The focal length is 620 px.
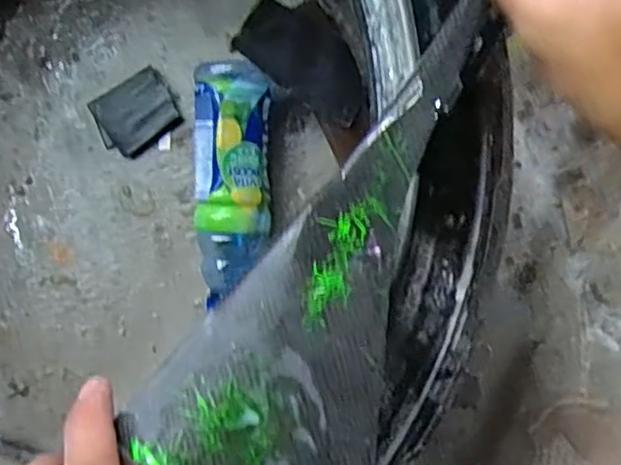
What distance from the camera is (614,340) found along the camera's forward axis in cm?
52.6

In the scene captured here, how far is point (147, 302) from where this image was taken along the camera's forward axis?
571 mm

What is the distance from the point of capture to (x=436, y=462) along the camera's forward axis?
0.545 m

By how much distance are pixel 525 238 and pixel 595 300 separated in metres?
0.076

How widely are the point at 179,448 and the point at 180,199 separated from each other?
367 mm

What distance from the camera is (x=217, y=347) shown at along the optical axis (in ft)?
0.757

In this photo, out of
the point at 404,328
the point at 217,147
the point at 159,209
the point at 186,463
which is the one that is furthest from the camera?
the point at 159,209

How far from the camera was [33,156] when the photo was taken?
0.580m

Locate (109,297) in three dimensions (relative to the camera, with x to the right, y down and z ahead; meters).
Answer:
(-0.188, 0.061, 0.576)

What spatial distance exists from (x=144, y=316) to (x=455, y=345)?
34.8cm

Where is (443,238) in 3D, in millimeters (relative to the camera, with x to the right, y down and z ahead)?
(63, 3, 296)

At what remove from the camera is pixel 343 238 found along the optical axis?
0.240 metres

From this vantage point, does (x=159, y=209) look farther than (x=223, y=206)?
Yes

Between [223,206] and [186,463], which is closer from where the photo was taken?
[186,463]

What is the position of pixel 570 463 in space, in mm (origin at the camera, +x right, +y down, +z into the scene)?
(185, 166, 452)

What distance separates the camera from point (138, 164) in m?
0.572

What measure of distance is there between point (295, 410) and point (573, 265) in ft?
1.244

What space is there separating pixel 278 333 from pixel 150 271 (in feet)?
1.208

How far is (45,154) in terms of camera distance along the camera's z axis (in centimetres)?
57.7

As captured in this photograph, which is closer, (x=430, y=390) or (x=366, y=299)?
(x=366, y=299)

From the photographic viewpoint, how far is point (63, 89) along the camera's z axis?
0.578 metres

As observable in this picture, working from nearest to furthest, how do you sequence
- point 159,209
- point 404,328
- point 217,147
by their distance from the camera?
1. point 404,328
2. point 217,147
3. point 159,209

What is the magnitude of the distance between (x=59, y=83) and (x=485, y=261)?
44.8cm
